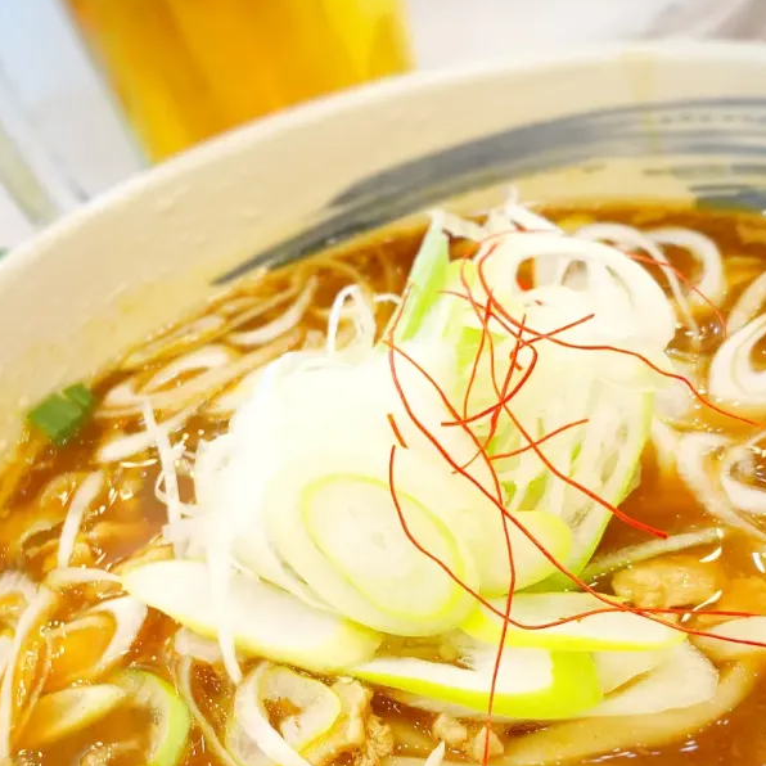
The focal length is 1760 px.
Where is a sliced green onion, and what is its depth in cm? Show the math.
Pixel: (476, 679)
Edge pixels: (351, 670), (600, 693)
Size in pixels = √((600 − 351)² + (693 − 670)²) = 250 px
Actual size ≈ 3.7 cm
Depth = focal length × actual size / size in pixels = 1760 × 3.7 / 250 = 26.0 cm
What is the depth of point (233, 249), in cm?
34.5
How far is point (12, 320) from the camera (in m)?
0.32
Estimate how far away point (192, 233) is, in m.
0.34
